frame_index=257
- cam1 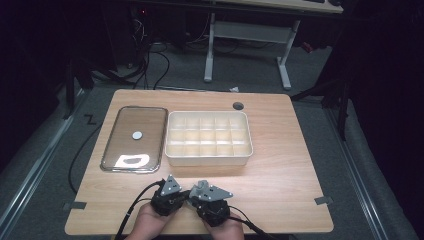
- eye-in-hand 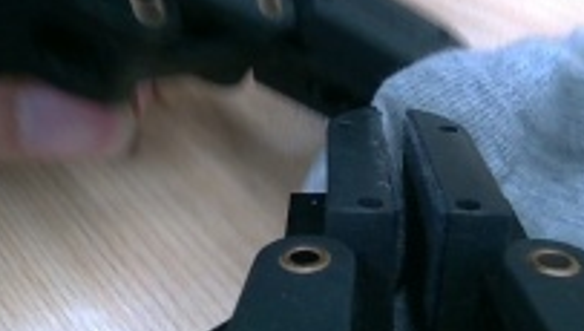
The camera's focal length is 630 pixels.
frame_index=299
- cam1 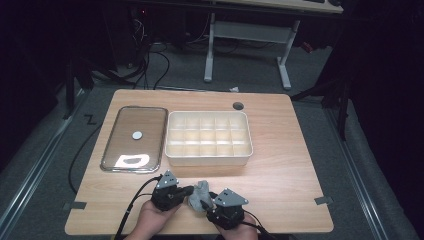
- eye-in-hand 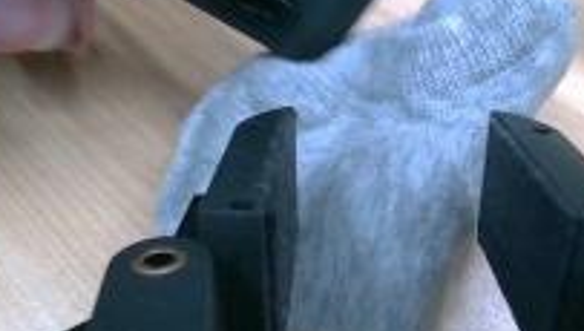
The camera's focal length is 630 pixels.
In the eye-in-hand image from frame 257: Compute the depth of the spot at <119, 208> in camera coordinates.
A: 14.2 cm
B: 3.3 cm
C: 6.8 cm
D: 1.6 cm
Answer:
A
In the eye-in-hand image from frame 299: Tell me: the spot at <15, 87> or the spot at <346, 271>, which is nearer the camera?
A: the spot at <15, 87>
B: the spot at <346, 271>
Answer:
B
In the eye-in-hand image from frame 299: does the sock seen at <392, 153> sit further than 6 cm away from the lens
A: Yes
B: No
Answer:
A
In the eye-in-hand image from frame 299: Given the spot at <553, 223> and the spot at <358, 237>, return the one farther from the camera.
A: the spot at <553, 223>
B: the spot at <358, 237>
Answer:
B
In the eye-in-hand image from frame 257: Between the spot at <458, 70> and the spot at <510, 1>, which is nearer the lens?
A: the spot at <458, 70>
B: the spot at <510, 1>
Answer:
A
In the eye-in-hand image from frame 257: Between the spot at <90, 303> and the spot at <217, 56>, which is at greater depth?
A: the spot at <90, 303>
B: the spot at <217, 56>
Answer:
A
